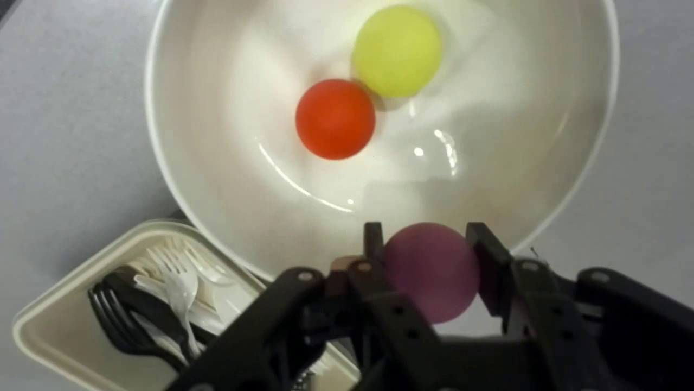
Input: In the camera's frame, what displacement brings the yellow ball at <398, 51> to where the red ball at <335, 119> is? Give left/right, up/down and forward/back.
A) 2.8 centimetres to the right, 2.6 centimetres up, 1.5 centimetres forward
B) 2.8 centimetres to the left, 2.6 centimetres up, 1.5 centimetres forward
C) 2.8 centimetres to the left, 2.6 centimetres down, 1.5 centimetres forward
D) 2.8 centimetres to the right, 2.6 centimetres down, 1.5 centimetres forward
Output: C
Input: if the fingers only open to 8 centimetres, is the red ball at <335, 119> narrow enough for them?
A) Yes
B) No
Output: A
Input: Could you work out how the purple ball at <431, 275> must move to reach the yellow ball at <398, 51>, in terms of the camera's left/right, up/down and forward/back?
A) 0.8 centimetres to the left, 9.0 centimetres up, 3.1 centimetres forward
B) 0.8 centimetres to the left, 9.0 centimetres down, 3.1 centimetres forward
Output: A
